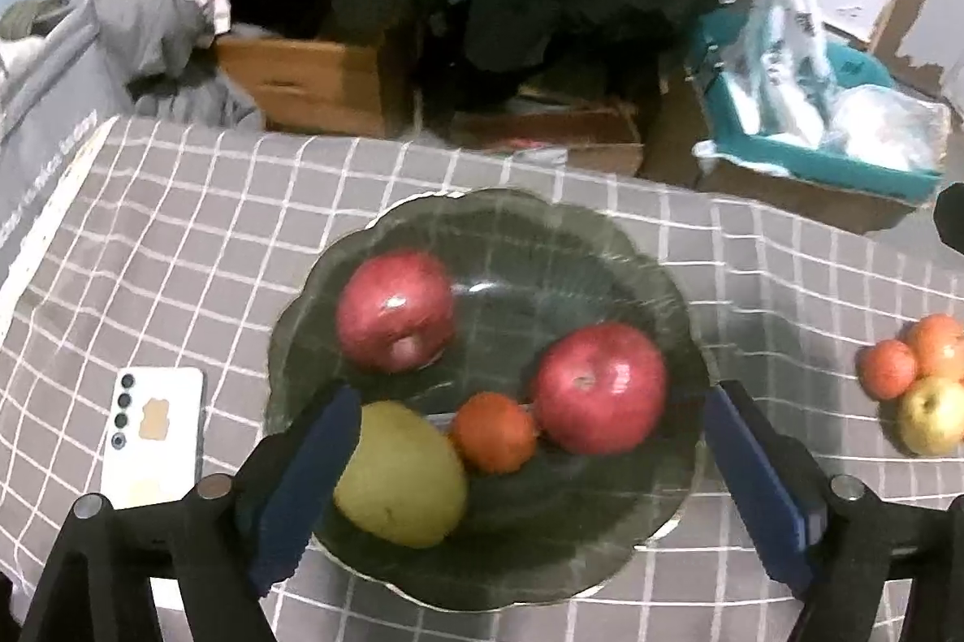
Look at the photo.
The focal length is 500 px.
Estimate depth: the teal bin. Measure in mm. Return JSON.
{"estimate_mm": 591}
Compared to 30 millimetres, is the red apple at <598, 390> wider? Return JSON.
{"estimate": true}
Give me the depth of the orange at <494, 435>. Measure in mm. Return JSON.
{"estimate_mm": 239}
Depth estimate for the dark green bowl, please. Measure in mm. Return JSON.
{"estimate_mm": 332}
Depth of the red apple at <598, 390> from the viewer? Measure in mm. Return JSON.
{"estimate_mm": 237}
How much distance lies between the teal bin at <719, 28> and the dark green bowl at <534, 269>, point to point? Measure in mm. Return JSON.
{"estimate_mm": 478}
